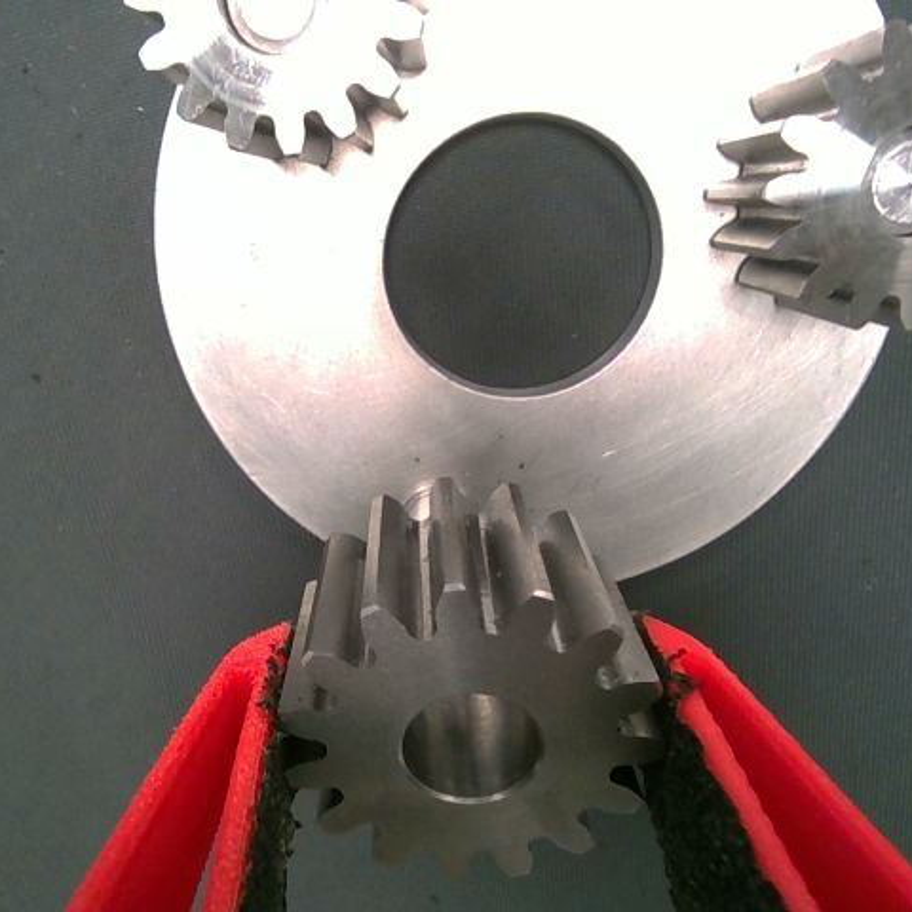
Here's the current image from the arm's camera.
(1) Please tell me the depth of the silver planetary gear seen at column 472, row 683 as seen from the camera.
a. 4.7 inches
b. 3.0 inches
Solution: b
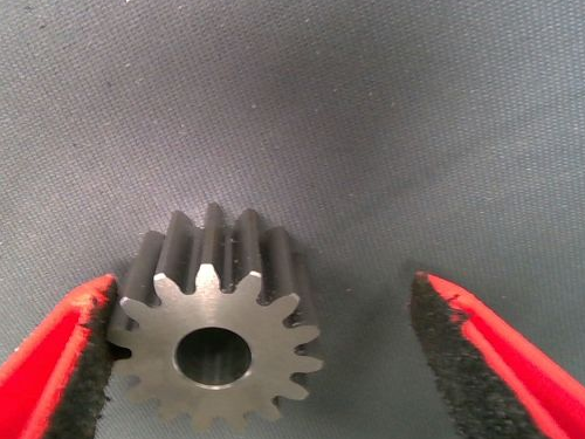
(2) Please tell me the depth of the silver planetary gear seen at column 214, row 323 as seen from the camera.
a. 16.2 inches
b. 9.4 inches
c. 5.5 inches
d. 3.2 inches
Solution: d
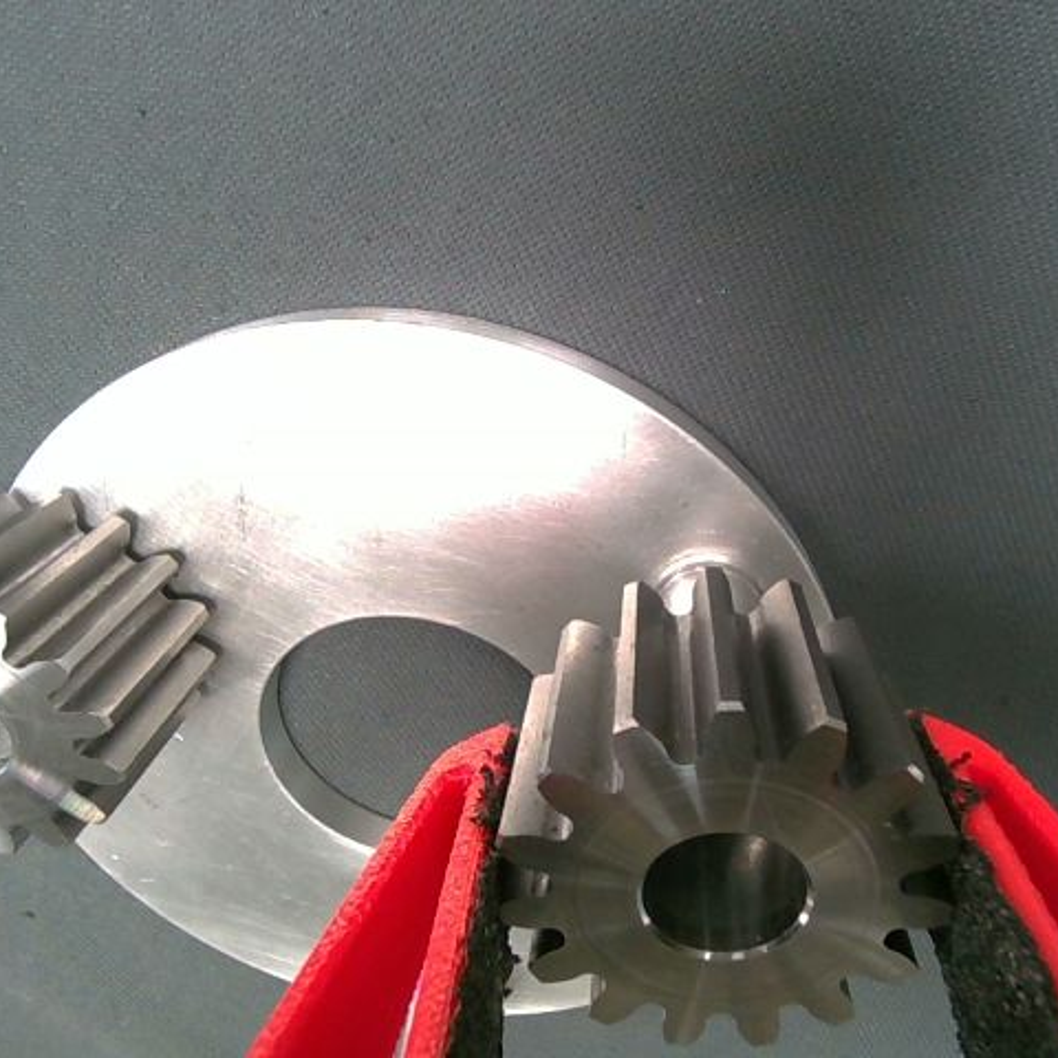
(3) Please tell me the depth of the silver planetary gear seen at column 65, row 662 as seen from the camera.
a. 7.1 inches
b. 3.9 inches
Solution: b
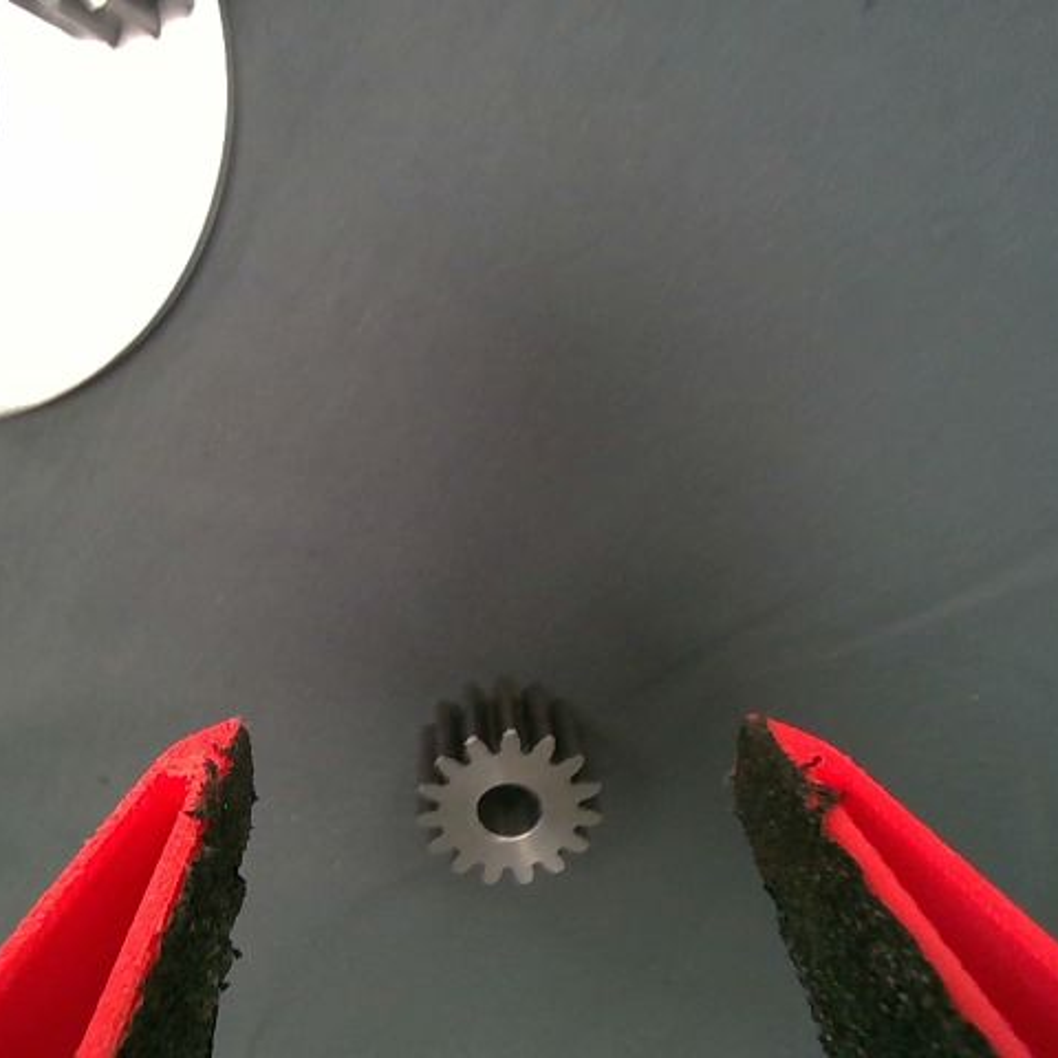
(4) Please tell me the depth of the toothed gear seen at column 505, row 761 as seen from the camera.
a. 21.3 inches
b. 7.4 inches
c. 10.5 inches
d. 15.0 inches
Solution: b
